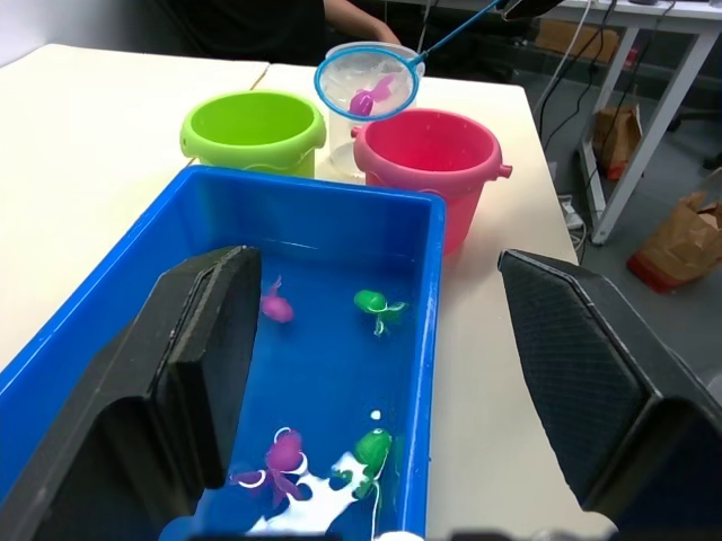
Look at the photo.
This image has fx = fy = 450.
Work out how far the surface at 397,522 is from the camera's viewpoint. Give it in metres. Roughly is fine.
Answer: 0.16 m
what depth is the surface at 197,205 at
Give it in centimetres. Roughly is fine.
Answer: 34 cm
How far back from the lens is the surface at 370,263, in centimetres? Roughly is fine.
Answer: 34 cm
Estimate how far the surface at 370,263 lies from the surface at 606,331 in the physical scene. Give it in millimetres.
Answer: 279 mm
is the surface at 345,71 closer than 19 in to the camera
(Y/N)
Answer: Y
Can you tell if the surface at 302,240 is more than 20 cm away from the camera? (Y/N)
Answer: Y
